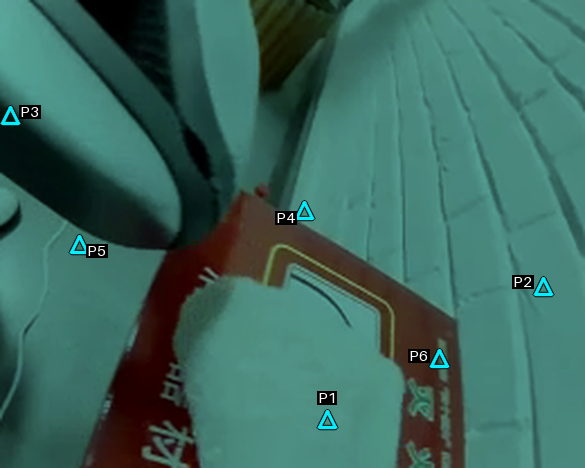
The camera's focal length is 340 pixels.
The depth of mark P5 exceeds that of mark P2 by 44.1 cm.
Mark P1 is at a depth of 8.4 cm.
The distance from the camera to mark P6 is 19.0 cm.
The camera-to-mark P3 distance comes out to 4.5 cm.
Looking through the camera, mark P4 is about 81.3 cm away.
